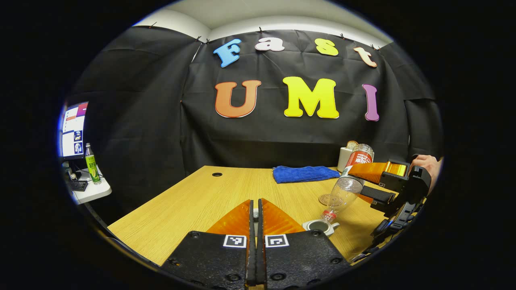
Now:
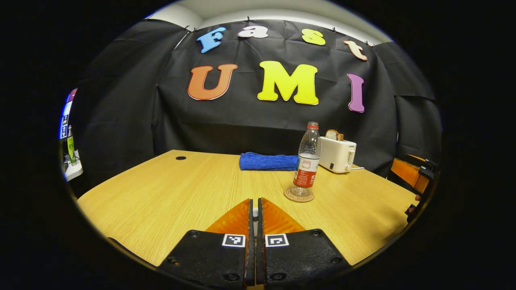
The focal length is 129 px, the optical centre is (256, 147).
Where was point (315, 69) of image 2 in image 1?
[333, 83]
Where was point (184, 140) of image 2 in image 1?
[214, 156]
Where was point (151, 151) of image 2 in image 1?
[182, 167]
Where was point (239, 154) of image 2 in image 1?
[270, 167]
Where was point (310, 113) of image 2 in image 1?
[332, 126]
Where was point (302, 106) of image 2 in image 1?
[325, 120]
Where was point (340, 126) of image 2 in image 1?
[359, 136]
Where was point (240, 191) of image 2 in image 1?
[283, 203]
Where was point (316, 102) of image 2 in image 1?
[337, 115]
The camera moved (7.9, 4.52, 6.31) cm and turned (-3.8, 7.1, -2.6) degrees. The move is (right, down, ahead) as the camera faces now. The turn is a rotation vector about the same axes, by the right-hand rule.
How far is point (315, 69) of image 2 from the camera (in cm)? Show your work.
In image 1: (333, 83)
Lens distortion: too large to triangulate
Depth ≈ 58.3 cm
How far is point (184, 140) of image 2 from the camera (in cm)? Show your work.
In image 1: (214, 156)
Lens distortion: too large to triangulate
Depth ≈ 72.1 cm
